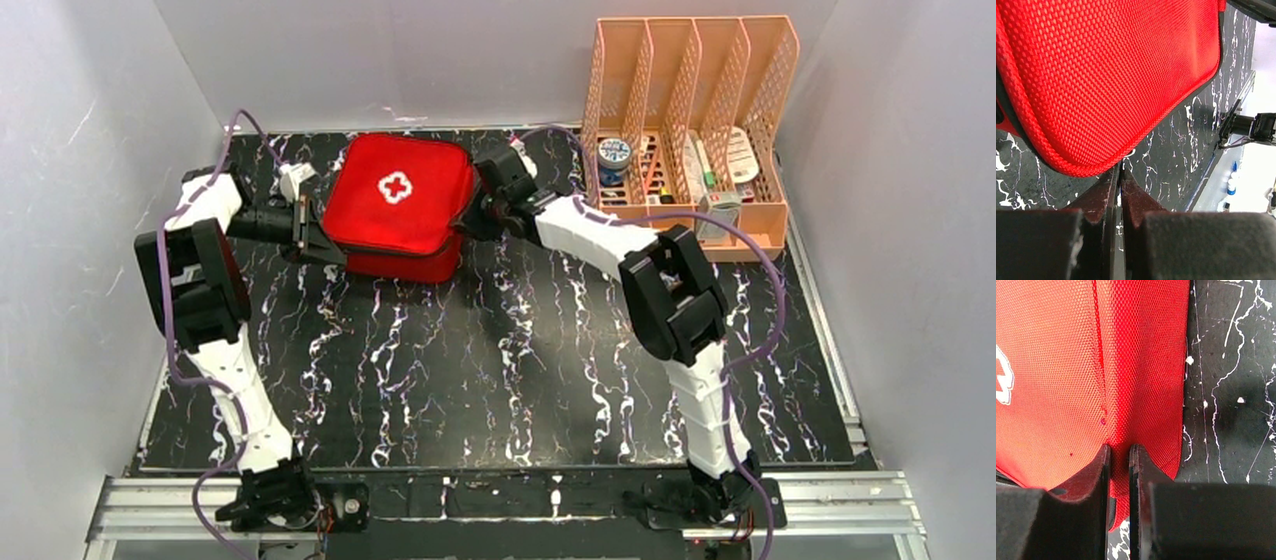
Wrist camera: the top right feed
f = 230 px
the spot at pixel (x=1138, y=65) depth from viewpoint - 11.6 cm
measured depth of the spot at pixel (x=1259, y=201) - 264.1 cm
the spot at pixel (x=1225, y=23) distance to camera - 49.2 cm
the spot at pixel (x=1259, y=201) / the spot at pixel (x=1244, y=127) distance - 231.3 cm
